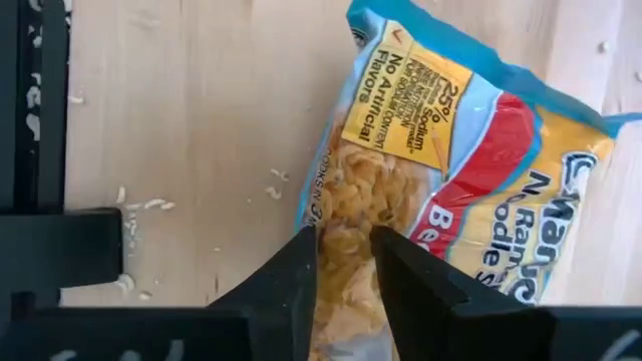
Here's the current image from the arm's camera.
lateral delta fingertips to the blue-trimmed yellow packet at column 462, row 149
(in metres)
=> Close to 0.033 m right.
